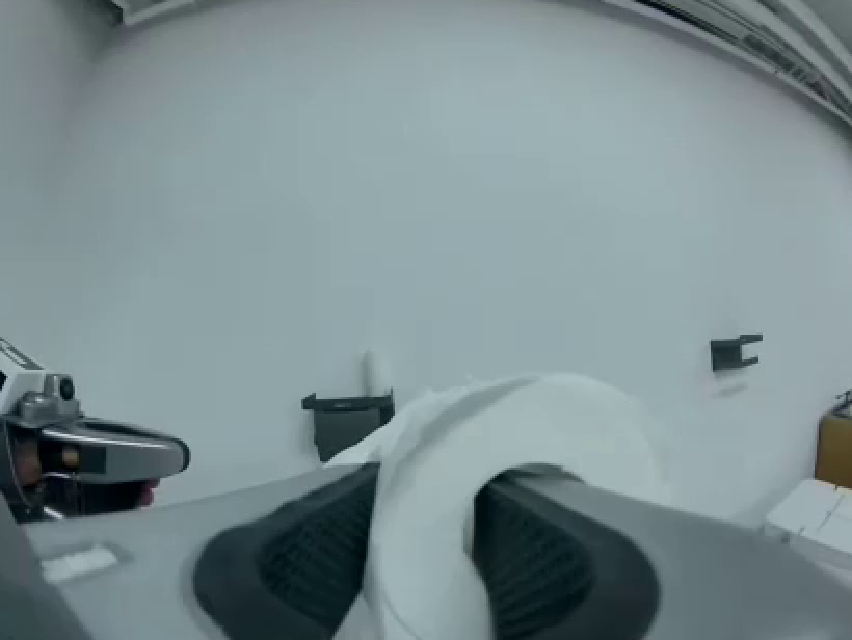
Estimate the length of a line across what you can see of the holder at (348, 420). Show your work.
Actual size ≈ 17.2 cm
Edges: (313, 430), (393, 406)
Apparent size = √((393 - 313)² + (430 - 406)²) = 84 px
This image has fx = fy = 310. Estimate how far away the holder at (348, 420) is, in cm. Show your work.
Distance from the camera = focal length · actual size / apparent size = 310 · 17.2 / 84 = 63.5 cm
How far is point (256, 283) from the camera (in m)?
0.721
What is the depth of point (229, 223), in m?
0.734
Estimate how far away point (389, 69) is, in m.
0.849
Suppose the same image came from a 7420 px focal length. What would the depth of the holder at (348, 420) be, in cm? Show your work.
Distance from the camera = focal length · actual size / apparent size = 7420 · 17.2 / 84 = 1519.3 cm
